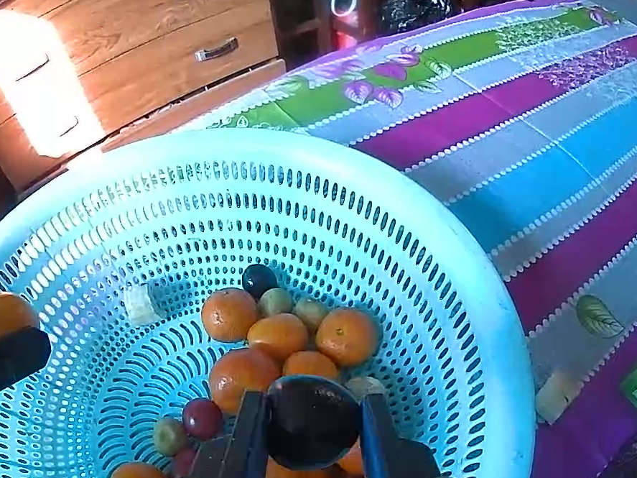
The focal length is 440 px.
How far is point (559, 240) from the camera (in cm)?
34.2
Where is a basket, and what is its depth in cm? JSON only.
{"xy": [173, 212], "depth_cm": 29.8}
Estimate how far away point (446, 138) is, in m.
0.415
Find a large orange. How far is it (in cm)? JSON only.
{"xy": [245, 368], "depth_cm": 25.9}
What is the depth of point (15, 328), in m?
0.150
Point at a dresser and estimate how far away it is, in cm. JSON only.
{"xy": [118, 18], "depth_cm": 74.7}
